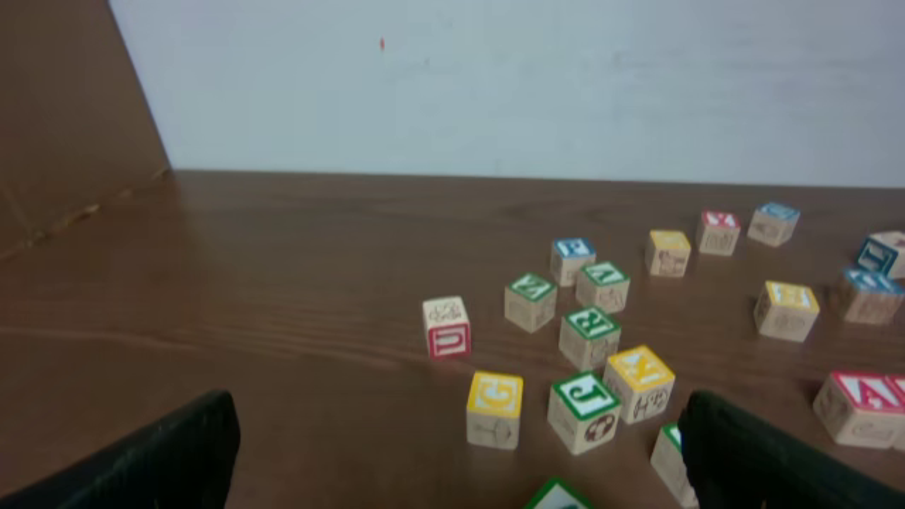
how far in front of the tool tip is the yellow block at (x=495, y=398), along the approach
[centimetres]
~13.0 centimetres
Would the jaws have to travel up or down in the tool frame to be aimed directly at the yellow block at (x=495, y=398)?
down
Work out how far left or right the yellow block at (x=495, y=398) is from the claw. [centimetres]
2.3 centimetres right
